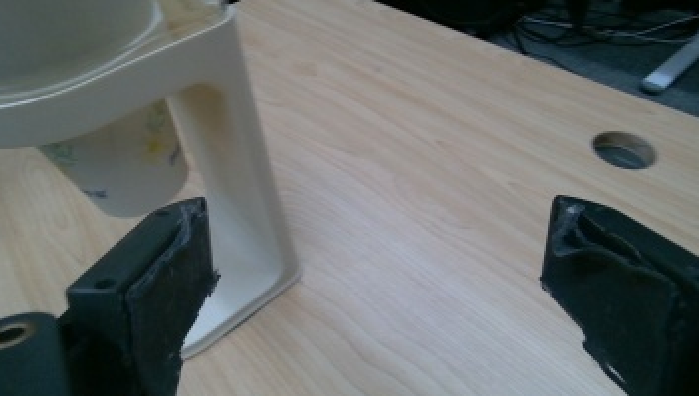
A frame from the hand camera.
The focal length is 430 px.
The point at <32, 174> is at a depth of 40 cm.
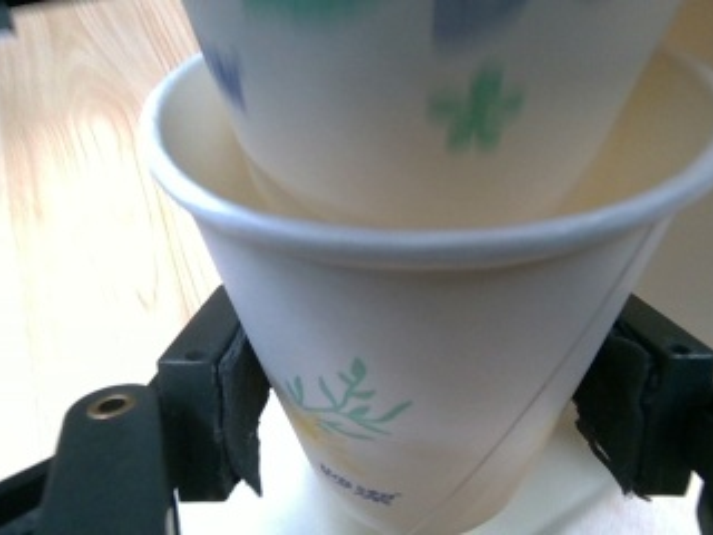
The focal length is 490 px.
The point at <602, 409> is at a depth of 8 cm.
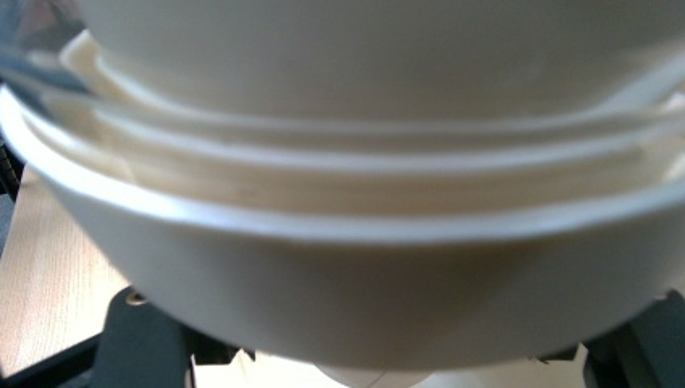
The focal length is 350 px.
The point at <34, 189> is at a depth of 33 cm.
